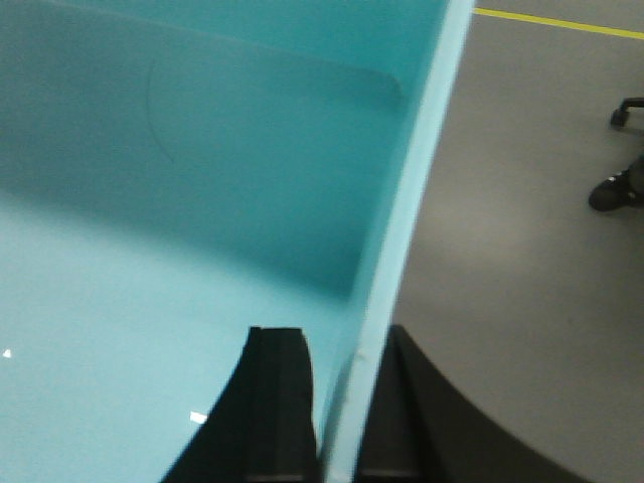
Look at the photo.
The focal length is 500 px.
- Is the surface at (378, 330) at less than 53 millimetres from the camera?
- No.
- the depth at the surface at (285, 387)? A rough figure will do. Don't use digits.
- Ninety-three millimetres.
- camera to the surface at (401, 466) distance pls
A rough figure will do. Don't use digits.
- Seventy-eight millimetres.
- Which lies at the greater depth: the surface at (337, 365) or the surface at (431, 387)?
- The surface at (337, 365).
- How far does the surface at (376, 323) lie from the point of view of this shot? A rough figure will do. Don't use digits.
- One hundred three millimetres.
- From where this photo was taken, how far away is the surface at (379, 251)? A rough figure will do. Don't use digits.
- One hundred fourteen millimetres.
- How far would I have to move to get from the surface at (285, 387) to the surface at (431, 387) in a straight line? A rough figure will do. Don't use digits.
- Twenty-six millimetres.
